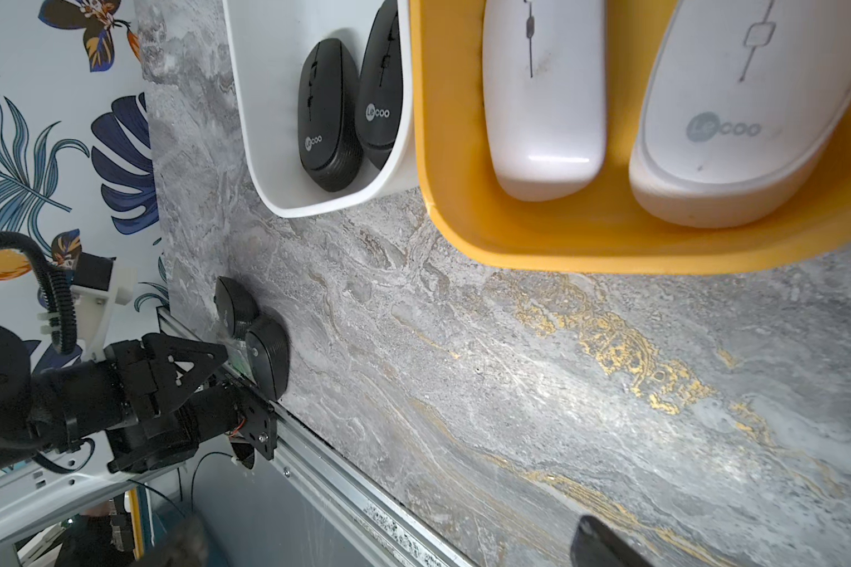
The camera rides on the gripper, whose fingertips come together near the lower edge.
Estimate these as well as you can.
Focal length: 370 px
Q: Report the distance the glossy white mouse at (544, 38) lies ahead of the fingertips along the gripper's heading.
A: I'd say 13.7 centimetres.
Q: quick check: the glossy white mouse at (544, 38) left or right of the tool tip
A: For the glossy white mouse at (544, 38), it's right.
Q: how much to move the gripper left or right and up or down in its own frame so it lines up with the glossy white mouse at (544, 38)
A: It's 6.5 centimetres to the right and 12.1 centimetres up in the gripper's frame.
